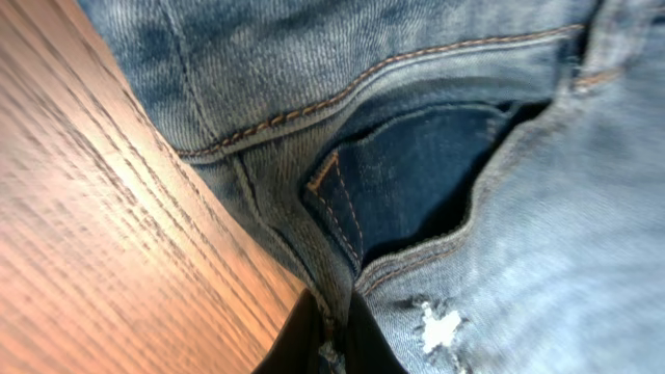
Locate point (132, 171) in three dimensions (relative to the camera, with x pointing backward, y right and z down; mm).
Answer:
(-113, -68, -5)

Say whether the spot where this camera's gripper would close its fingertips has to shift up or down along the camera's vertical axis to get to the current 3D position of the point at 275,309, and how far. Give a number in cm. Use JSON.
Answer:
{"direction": "down", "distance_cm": 2.1}

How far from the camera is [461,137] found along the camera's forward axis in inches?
5.16

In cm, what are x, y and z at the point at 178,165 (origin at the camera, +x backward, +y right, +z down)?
(-11.5, -5.3, -0.8)

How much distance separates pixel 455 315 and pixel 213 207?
13.1 centimetres

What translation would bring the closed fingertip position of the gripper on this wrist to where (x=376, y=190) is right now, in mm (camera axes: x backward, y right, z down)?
(-37, 18, -33)

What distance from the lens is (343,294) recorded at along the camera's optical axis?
0.285 feet

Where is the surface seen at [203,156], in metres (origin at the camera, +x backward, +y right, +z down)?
(-0.112, -0.043, -0.010)

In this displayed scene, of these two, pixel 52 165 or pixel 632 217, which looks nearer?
pixel 52 165

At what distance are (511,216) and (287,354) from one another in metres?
0.13

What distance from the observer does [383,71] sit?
0.11 meters

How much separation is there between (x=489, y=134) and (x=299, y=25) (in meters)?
0.08

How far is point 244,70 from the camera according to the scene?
104 millimetres

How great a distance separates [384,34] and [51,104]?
0.10 meters

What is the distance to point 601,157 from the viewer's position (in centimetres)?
14.4

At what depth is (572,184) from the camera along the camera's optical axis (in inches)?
5.85

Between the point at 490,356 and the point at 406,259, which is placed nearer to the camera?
the point at 406,259

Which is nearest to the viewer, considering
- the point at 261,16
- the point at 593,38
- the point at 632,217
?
the point at 261,16

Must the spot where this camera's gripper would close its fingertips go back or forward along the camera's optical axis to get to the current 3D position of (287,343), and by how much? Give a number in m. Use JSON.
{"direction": "back", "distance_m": 0.031}

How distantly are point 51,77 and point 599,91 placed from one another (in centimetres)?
18.8

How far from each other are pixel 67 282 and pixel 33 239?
0.81 inches

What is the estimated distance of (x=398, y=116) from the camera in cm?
12.2

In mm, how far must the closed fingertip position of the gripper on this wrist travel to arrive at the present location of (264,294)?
60

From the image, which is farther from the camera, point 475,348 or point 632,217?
point 475,348

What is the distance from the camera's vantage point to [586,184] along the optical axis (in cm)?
14.9

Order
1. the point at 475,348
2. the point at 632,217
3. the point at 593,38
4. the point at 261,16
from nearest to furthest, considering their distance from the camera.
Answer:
1. the point at 261,16
2. the point at 593,38
3. the point at 632,217
4. the point at 475,348

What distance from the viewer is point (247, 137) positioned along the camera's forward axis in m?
0.11
